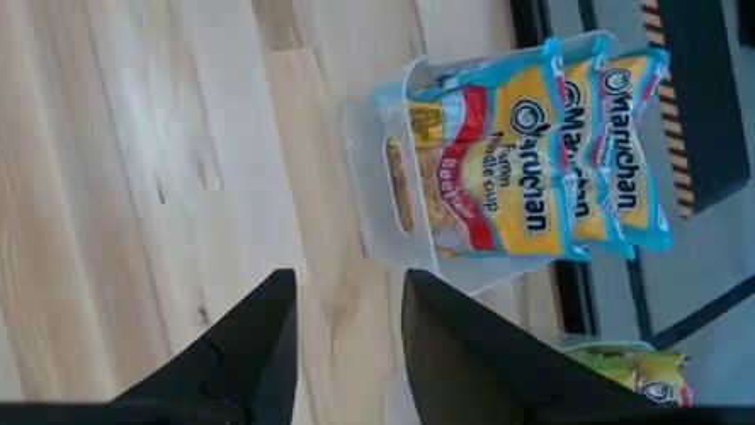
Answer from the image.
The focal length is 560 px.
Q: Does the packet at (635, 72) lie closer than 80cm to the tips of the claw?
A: Yes
